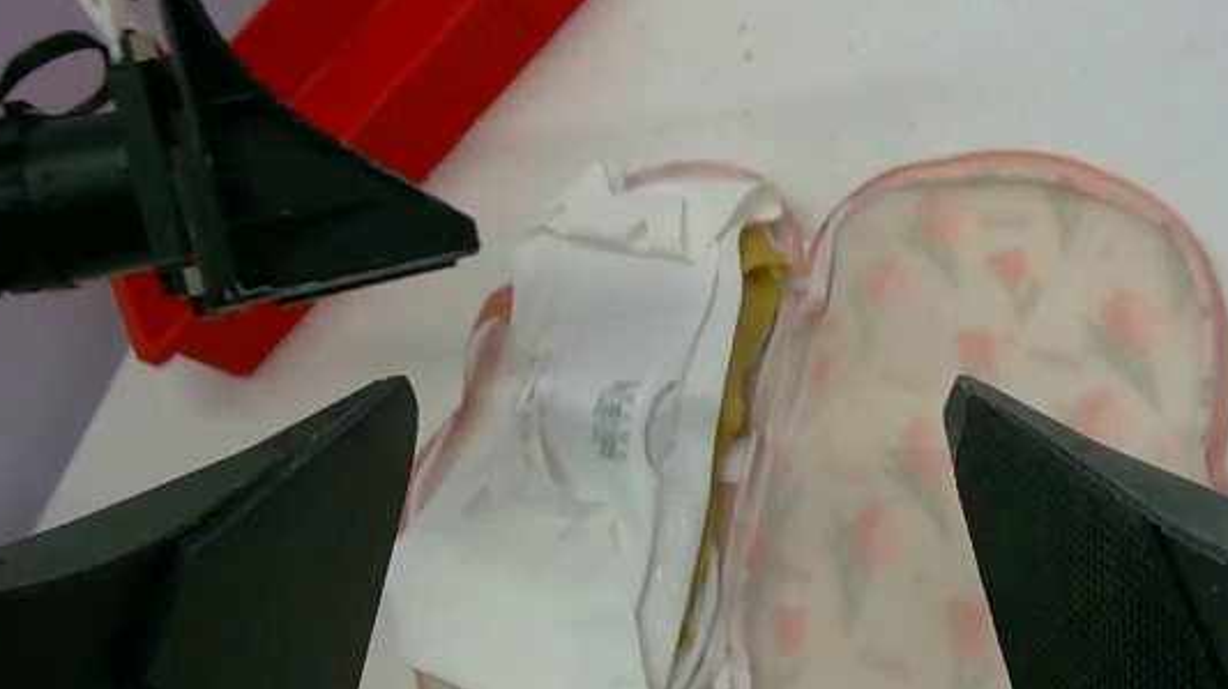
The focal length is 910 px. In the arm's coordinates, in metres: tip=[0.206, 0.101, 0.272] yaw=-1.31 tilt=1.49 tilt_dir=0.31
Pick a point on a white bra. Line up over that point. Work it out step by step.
White bra: at (595, 459)
Where the gripper would land: (1021, 656)
Gap right in the picture ≈ -0.158 m
Gap up in the picture ≈ 0.089 m
Picture right, in the arm's axes = (cos(yaw), sin(yaw)) = (cos(-1.31), sin(-1.31)) = (0.258, -0.966)
Picture up, in the arm's axes = (-sin(yaw), cos(yaw)) = (0.966, 0.258)
Move = gap right × picture right + gap up × picture up = -0.158 × (0.258, -0.966) + 0.089 × (0.966, 0.258) = (0.045, 0.176) m
Target = tip + move = (0.206, 0.101) + (0.045, 0.176) = (0.251, 0.277) m
Length of the move = √(0.045² + 0.176²) = 0.182 m
Lined up to begin with (within 0.02 m)? 0.182 ≥ 0.02, so no
